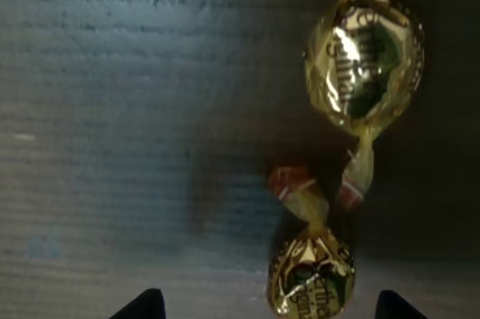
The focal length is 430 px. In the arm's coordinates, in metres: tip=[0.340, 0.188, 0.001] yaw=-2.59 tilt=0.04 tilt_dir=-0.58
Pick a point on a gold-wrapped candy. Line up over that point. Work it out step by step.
Gold-wrapped candy: pixel (312, 265)
Going straight down, the gripper lands at: (275, 291)
Error right in the image ≈ 0.008 m
Error up in the image ≈ 0.007 m
Image right, in the arm's axes = (cos(yaw), sin(yaw)) = (cos(-2.59), sin(-2.59)) = (-0.852, -0.524)
Image up, in the arm's axes = (-sin(yaw), cos(yaw)) = (0.524, -0.852)
Move = error right × image right + error up × image up = 0.008 × (-0.852, -0.524) + 0.007 × (0.524, -0.852) = (-0.003, -0.010) m
Target = tip + move = (0.340, 0.188) + (-0.003, -0.010) = (0.337, 0.178) m
Distance to move = √((-0.003)² + (-0.010)²) = 0.010 m
Lined up before moving (within 0.02 m)? 0.010 < 0.02, so yes
